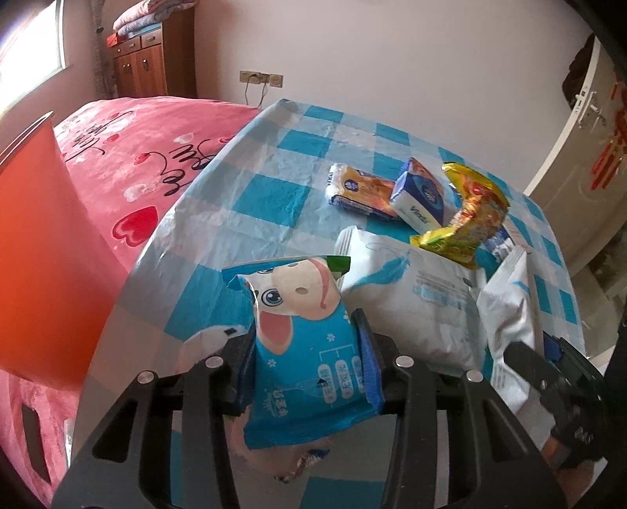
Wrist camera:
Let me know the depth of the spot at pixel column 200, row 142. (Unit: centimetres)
About 43.5 cm.
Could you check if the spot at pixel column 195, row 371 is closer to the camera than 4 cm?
No.
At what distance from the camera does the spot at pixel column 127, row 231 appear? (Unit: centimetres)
About 30.0 cm.
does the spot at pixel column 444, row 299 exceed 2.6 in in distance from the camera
Yes.
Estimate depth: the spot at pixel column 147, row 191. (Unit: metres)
About 0.351 m.
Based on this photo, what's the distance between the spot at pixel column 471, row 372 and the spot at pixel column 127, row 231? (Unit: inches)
About 16.8 in.
